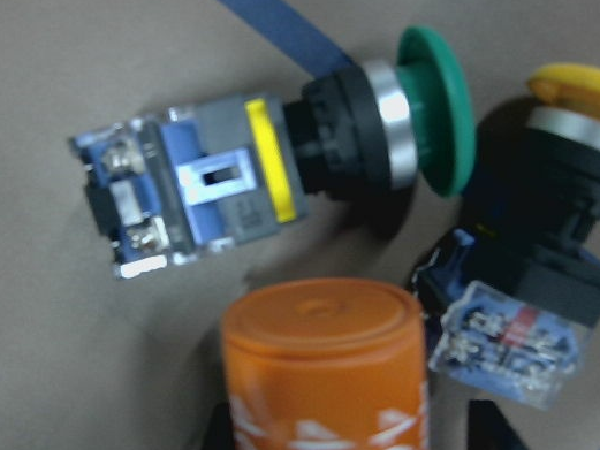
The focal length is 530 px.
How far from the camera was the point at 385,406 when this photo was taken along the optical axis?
102 mm

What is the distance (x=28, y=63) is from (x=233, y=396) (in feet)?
0.311

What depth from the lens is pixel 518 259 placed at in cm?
12.1

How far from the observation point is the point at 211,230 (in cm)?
11.0

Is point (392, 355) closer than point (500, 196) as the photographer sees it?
Yes

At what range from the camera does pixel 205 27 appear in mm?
136

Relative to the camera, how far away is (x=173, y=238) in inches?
4.32

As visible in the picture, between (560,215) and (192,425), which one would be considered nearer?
(560,215)

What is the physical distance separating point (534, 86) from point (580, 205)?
32 millimetres

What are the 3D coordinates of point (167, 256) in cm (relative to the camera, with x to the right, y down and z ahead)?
(-2.7, 0.6, 11.1)

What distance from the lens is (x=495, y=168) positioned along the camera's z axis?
14.9 centimetres

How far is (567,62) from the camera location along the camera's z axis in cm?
14.7

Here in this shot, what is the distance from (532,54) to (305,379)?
108 mm

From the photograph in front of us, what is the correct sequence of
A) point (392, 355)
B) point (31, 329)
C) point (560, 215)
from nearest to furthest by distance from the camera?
point (392, 355)
point (560, 215)
point (31, 329)

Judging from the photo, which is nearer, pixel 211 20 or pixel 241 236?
pixel 241 236

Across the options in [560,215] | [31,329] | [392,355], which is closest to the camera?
[392,355]

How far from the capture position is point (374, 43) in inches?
5.55

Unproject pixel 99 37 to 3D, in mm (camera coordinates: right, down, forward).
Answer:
(-50, -46, 134)

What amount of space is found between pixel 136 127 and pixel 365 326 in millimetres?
60

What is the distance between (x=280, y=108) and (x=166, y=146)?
0.078 feet

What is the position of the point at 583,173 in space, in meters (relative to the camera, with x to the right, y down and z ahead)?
(0.064, -0.012, 0.119)

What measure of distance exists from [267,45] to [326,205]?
4.4cm

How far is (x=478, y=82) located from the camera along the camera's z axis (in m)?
0.145
